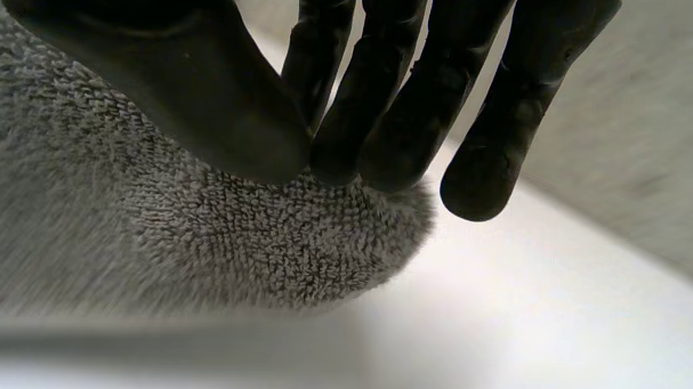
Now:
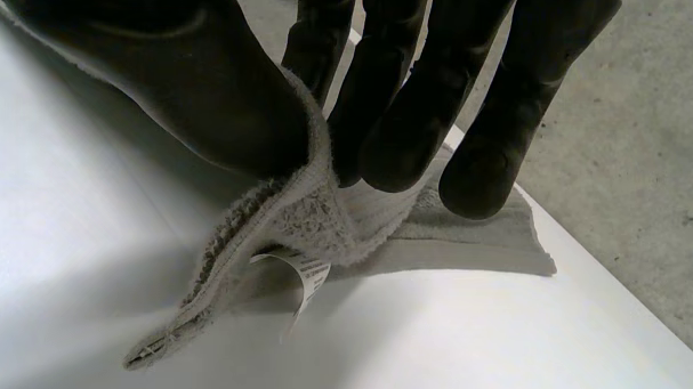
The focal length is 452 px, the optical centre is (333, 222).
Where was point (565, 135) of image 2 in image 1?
[684, 187]
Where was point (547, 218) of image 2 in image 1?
[688, 289]
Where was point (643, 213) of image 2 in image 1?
out of view
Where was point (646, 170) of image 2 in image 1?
out of view
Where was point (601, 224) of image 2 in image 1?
out of view
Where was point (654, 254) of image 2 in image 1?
out of view
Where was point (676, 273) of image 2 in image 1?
out of view
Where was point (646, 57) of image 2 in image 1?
out of view
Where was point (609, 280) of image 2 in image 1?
out of view
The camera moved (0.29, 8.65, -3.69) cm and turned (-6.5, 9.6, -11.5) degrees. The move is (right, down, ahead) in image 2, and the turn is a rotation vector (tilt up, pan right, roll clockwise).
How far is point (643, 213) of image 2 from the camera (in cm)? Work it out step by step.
In image 1: out of view, so can't triangulate
Depth ~ 55.2 cm
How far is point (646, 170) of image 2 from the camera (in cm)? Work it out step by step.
In image 1: out of view, so can't triangulate
Depth ~ 54.2 cm
